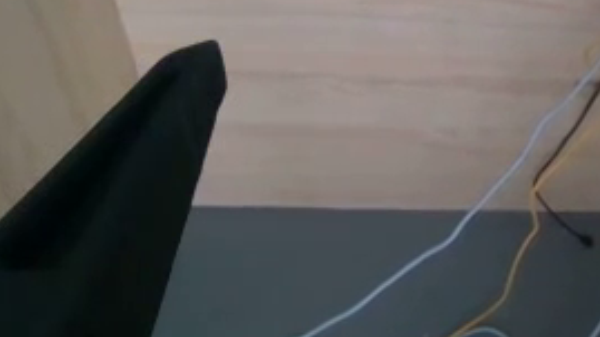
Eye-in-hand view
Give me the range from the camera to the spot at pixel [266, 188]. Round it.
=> 129 centimeters
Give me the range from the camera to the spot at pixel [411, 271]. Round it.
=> 122 centimeters
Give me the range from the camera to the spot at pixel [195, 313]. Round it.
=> 122 centimeters
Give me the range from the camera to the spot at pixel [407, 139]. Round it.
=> 114 centimeters
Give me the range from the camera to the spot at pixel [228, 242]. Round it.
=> 129 centimeters
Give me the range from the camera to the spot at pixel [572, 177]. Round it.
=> 116 centimeters
